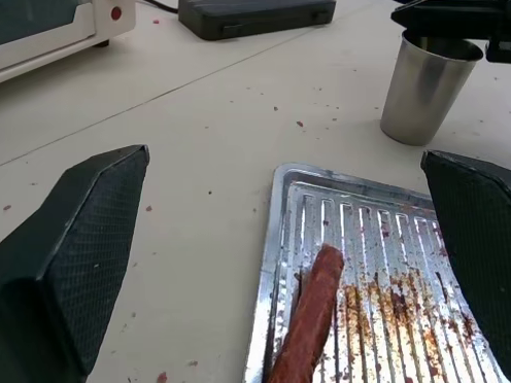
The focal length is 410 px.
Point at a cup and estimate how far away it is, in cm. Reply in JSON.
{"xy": [429, 76], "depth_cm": 30.6}
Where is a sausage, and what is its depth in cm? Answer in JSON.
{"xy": [307, 334], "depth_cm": 17.9}
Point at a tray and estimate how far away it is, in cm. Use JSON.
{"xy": [404, 325], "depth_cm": 20.1}
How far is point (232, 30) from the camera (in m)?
0.468
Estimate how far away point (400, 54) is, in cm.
32.6
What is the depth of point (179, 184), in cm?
26.5
